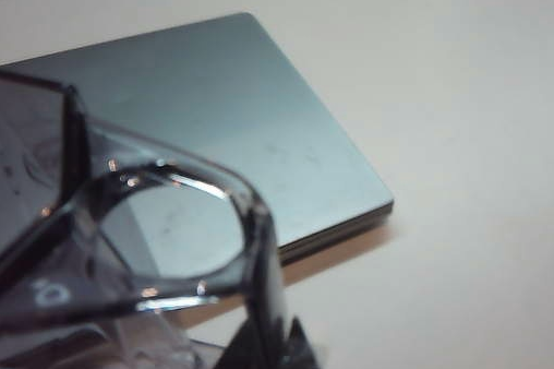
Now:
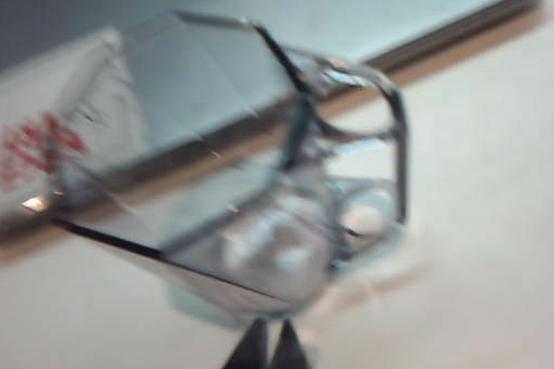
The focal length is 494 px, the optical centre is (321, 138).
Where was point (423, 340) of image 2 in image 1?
out of view
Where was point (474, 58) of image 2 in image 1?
[321, 274]
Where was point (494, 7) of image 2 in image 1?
[340, 227]
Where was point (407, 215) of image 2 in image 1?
out of view
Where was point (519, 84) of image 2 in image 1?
[360, 306]
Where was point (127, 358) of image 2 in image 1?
out of view
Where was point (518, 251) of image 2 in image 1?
out of view
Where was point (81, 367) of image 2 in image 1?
out of view
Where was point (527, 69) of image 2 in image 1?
[367, 290]
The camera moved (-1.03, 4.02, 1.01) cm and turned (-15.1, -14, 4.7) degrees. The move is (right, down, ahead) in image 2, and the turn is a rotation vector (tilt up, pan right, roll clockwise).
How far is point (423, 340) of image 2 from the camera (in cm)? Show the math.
Match in image 1: out of view, so can't triangulate
Depth by eye ≈ 19.4 cm
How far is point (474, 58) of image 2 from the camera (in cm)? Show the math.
Match in image 1: (321, 274)
Lens distortion: small
Corrected for the turn = (321, 274) rotated by (15.1, 14, -4.7) degrees = (448, 137)
Shift in y = 137 - 58 = 79 px
Pixels from centre = 137 - 138 = -1 px
Depth = (focal length · move down - pixels from centre · move ahead) / shift = (494 · 4.02 - (-1) · 1.01) / 79 = (1985.88 - (-1.01)) / 79 = 1986.89 / 79 = 25.2 cm
